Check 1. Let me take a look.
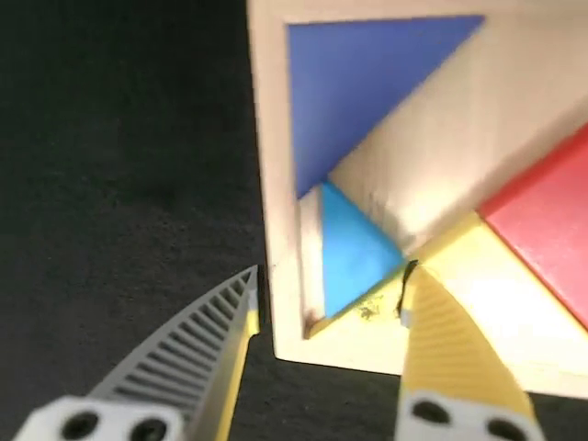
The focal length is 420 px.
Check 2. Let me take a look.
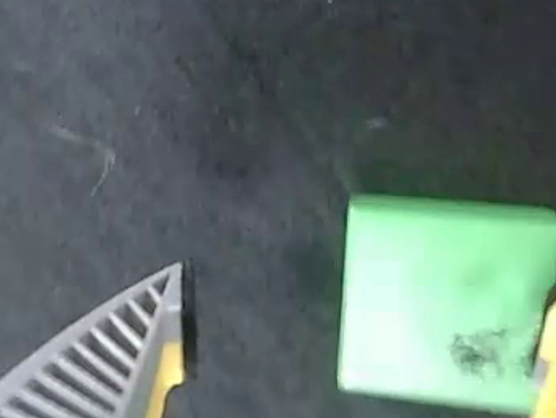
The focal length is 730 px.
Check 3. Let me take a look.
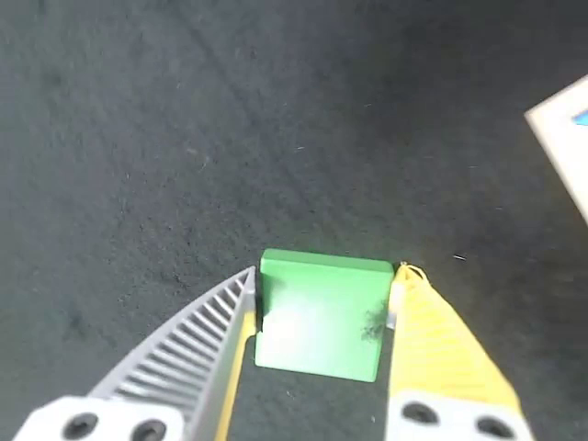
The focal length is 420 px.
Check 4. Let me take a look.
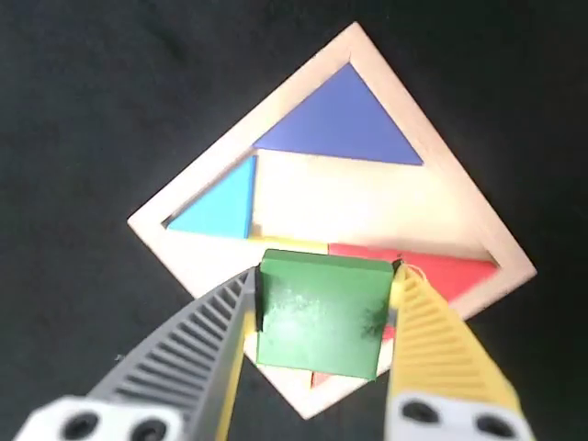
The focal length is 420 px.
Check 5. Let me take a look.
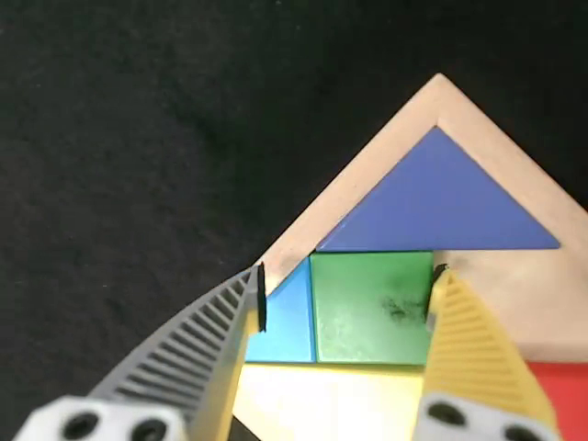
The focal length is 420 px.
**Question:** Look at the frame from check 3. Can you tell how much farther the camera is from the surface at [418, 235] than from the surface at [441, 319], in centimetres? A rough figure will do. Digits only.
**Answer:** 11

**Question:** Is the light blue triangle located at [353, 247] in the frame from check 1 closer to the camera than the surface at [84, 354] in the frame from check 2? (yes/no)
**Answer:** No

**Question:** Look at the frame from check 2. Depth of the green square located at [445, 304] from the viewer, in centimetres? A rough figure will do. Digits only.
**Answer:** 13

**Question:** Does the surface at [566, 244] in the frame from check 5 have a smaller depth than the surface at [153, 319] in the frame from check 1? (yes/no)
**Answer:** Yes

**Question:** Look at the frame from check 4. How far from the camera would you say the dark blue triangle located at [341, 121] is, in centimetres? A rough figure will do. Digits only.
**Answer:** 16

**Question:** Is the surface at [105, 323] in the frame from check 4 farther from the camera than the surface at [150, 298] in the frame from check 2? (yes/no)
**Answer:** Yes

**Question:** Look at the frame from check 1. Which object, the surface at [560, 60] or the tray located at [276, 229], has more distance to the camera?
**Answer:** tray located at [276, 229]

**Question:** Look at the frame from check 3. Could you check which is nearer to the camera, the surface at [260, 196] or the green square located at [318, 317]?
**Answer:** green square located at [318, 317]

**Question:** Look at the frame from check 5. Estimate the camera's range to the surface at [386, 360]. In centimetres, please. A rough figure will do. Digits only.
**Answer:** 13

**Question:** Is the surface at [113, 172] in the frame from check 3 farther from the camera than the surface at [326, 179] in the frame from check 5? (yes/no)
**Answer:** Yes

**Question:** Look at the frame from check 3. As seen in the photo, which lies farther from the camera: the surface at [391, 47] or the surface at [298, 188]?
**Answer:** surface at [298, 188]

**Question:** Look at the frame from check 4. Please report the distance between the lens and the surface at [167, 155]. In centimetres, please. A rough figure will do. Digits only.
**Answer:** 17

